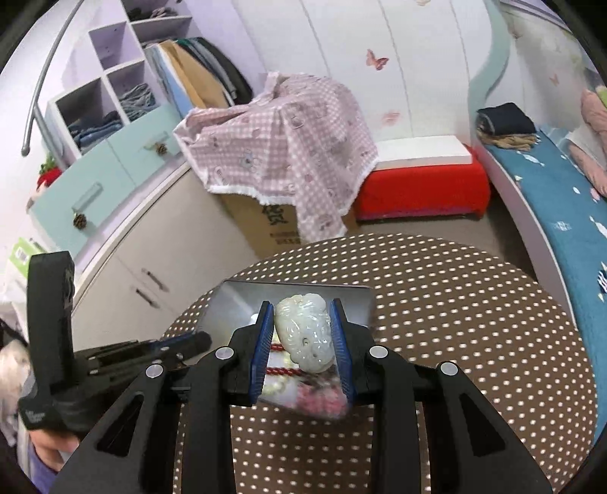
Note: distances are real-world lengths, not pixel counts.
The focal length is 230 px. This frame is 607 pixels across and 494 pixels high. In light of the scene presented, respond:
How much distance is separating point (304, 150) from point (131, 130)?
682 mm

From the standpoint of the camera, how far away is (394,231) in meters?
1.23

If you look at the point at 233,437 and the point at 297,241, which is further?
the point at 297,241

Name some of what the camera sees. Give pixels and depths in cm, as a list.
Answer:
- jade pendant (303, 334): 11.7 cm
- open tin (235, 304): 20.4 cm

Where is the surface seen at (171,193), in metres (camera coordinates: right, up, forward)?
(-0.467, 0.219, 0.749)

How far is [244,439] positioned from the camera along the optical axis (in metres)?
0.16

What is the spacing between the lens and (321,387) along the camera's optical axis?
0.17 m

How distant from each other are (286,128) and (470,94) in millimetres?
1126

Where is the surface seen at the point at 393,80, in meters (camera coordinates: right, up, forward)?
(0.520, 0.949, 0.948)

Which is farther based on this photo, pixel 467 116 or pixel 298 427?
pixel 467 116

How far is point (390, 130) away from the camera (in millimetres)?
1186

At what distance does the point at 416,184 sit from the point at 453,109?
1.886 ft

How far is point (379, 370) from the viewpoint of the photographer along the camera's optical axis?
0.07 m

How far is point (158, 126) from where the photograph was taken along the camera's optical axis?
745 millimetres

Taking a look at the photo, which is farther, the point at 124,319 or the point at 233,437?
the point at 124,319

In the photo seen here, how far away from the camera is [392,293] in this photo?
222 mm

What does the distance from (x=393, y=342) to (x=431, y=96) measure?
138.2 centimetres

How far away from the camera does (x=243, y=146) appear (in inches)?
27.66
